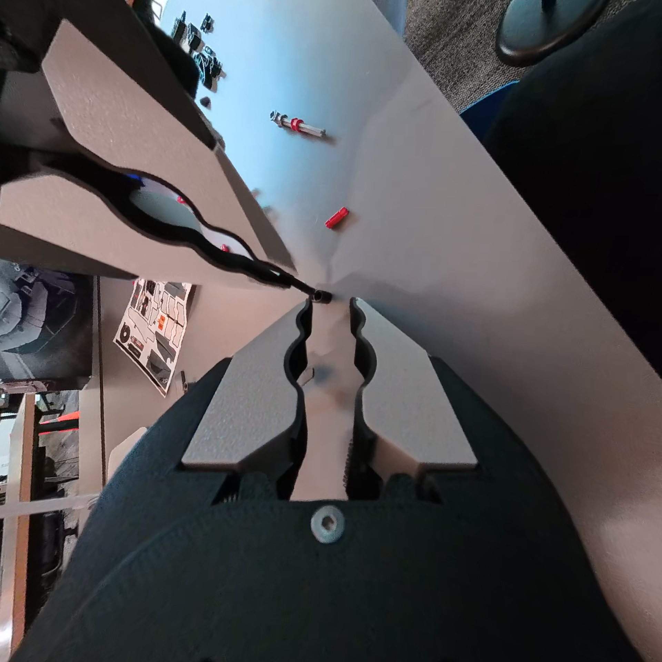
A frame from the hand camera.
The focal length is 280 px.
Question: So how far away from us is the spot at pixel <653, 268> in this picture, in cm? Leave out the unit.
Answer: 17.3

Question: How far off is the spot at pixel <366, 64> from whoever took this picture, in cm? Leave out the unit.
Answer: 16.3

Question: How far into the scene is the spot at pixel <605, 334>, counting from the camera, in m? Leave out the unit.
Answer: 0.091

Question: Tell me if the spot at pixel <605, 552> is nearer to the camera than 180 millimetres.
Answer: Yes

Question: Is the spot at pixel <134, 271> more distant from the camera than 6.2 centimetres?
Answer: Yes

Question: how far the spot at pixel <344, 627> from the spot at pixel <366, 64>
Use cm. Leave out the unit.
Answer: 23.5

